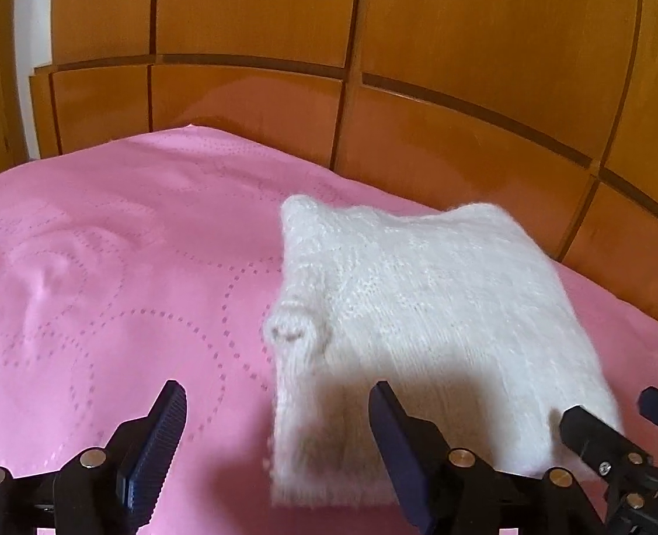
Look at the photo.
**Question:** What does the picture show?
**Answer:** A fuzzy white knitted item lies folded on a pink patterned bedspread in front of glossy wooden panels, with black gripper parts at the bottom edge.

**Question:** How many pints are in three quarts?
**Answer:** There are six pints in three quarts.

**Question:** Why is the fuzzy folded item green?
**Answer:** It's white, not green.

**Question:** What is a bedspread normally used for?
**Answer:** Covering a bed

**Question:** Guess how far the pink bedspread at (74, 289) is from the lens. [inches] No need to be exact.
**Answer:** 9

